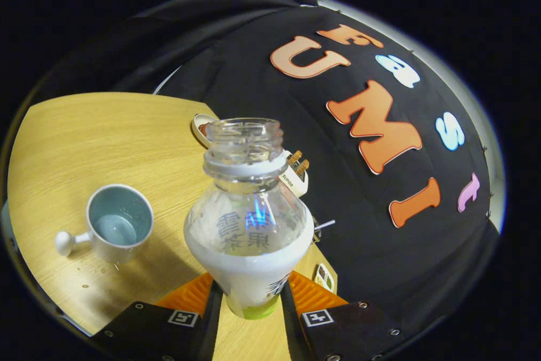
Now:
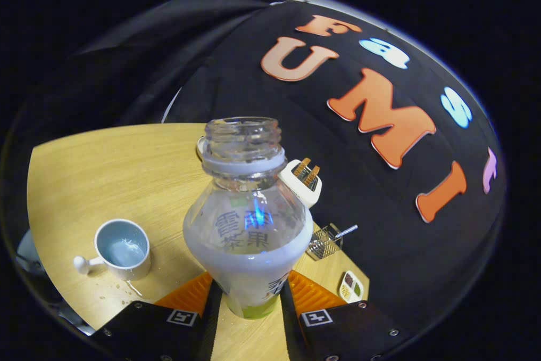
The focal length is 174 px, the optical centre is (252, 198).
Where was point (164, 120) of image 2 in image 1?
[157, 91]
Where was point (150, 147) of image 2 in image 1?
[146, 116]
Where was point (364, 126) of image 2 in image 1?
[355, 131]
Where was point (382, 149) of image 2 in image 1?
[368, 155]
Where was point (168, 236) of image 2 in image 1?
[159, 212]
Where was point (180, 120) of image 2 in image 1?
[175, 94]
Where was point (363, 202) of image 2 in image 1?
[341, 199]
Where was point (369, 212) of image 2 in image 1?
[346, 210]
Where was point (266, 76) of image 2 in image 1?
[272, 69]
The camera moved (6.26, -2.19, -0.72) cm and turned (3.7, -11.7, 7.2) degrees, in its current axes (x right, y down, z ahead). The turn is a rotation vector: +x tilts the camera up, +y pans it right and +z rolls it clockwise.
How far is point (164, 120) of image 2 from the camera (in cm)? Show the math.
Match in image 1: (157, 91)
Lens distortion: too large to triangulate
Estimated depth ≈ 90.4 cm
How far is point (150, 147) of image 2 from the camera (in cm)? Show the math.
Match in image 1: (146, 116)
Lens distortion: too large to triangulate
Estimated depth ≈ 41.7 cm
